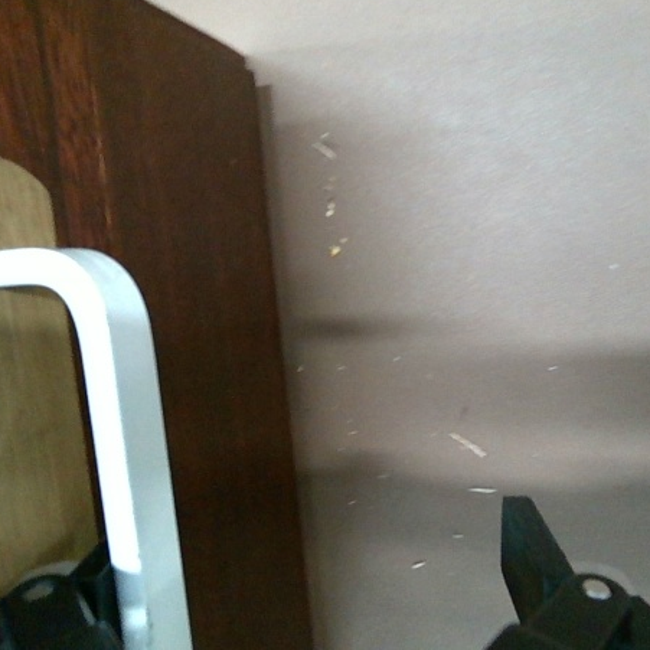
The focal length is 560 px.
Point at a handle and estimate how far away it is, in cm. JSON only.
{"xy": [130, 435], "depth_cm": 11.5}
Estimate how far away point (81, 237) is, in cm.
15.2
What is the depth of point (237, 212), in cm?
23.1
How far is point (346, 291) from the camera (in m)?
0.257
